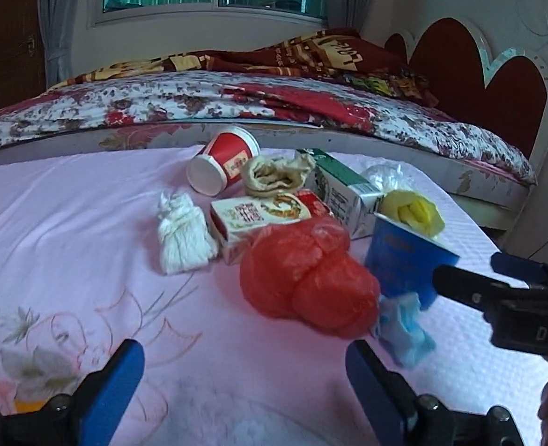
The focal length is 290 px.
closer to viewer the spot at pixel <69, 98> vs the light blue wad located at <408, 330> = light blue wad located at <408, 330>
camera-to-red plastic bag located at <307, 279> distance (centimeters) = 18.1
the red cup located at <225, 159> distance from viewpoint (centimeters) = 32.3
Euclidean distance the pink sheet located at <17, 237> to the white cloth wad located at <183, 239> (centimeters) = 21.3
